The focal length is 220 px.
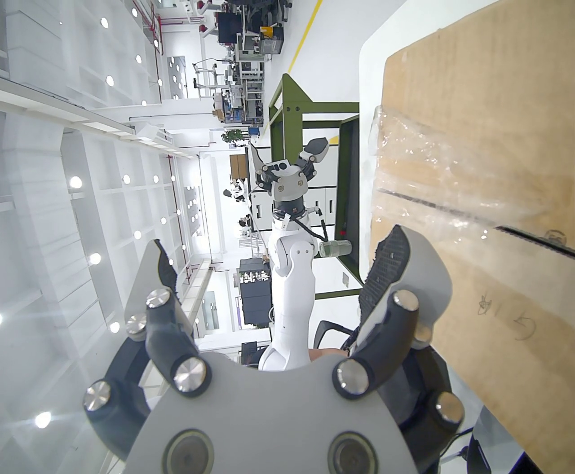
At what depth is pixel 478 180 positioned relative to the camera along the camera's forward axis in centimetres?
11.8

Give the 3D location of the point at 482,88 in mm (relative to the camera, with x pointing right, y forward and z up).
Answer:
(115, 106, 78)

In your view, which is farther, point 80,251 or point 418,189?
point 80,251

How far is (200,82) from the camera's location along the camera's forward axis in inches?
223.59

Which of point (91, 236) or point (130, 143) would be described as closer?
point (91, 236)

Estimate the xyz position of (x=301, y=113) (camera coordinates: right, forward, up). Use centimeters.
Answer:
(6.5, 59.2, 32.1)

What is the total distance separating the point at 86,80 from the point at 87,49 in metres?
0.600

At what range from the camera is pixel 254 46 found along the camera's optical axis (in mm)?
3735

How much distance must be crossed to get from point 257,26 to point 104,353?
6601mm

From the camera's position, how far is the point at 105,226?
14.302 ft

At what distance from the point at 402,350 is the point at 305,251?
1.236ft

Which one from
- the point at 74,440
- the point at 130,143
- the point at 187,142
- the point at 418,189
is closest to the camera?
the point at 418,189

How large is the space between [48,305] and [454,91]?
512.6 centimetres

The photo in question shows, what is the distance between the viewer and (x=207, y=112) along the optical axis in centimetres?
529.2

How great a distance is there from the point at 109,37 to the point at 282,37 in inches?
151.09

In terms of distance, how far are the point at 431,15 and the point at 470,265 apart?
38.1cm

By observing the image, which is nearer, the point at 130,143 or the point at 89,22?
the point at 89,22

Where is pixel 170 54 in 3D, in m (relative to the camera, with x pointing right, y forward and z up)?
(-2.953, 5.616, 4.788)

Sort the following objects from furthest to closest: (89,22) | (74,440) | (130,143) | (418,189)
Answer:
(130,143)
(89,22)
(74,440)
(418,189)

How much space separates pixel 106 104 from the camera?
4385 millimetres

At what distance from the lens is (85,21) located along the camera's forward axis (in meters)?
3.591

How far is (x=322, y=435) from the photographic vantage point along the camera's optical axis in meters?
0.046

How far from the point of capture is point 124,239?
4.804 m
